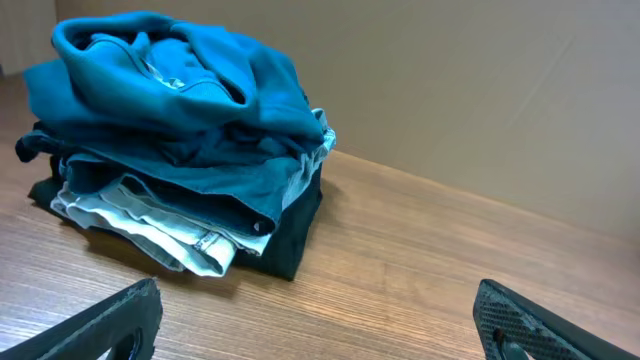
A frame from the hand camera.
**Question:** Can you tell how far pixel column 404, row 256 is from the camera (centimeters)? Digits only.
**Answer:** 40.5

**Question:** Is pixel column 27, row 73 at a shallower depth than pixel column 468, row 134?
**Answer:** yes

**Question:** From the camera's viewpoint, is pixel column 253, row 192 closer in than pixel column 251, row 134?
**Answer:** yes

